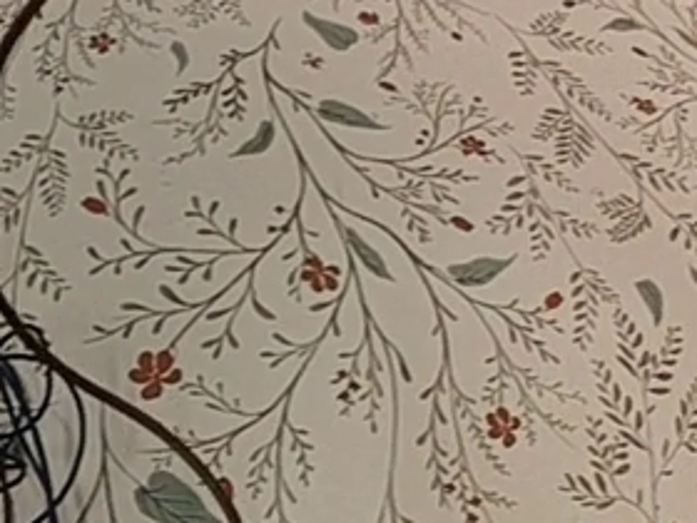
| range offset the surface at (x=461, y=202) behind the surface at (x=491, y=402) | 5.6 cm. |
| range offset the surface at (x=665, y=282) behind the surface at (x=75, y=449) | 9.2 cm. |
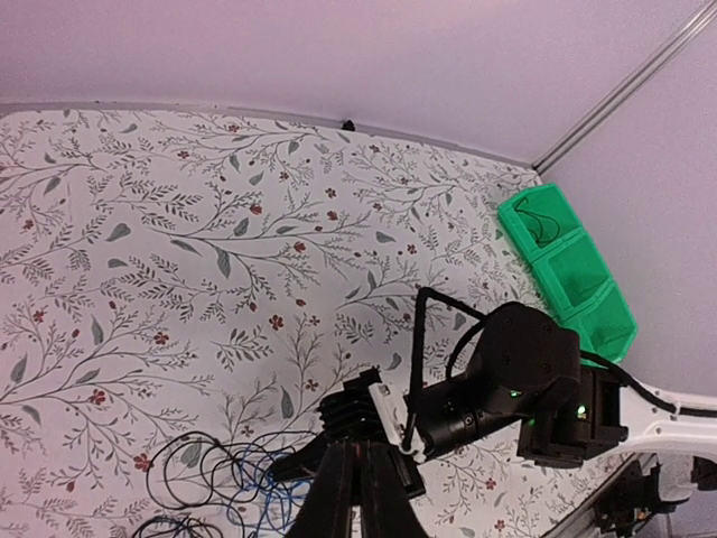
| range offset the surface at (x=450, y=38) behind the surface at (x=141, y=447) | 22.8 cm. |
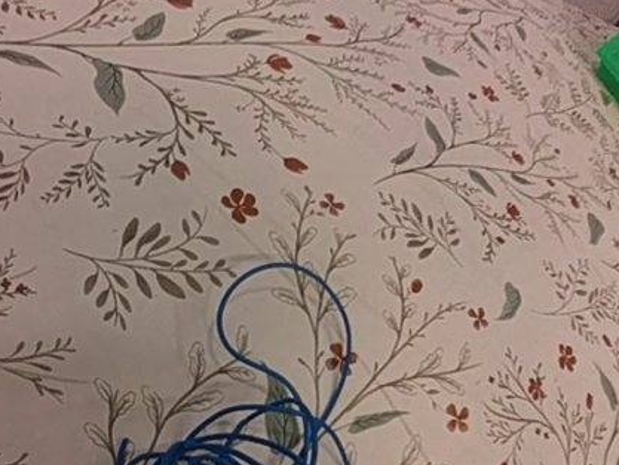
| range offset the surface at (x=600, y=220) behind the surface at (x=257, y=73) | 7.1 cm. |
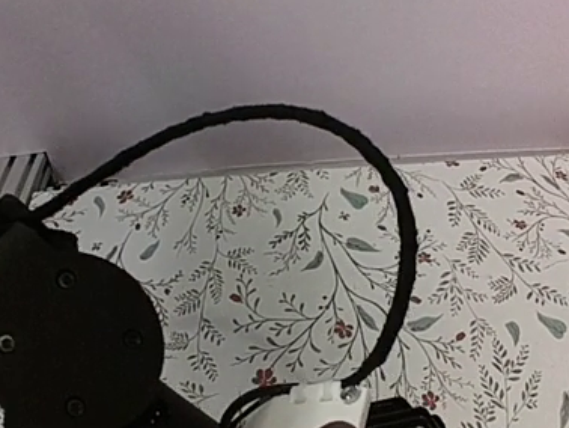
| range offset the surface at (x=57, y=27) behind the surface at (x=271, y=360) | 7.9 cm. |
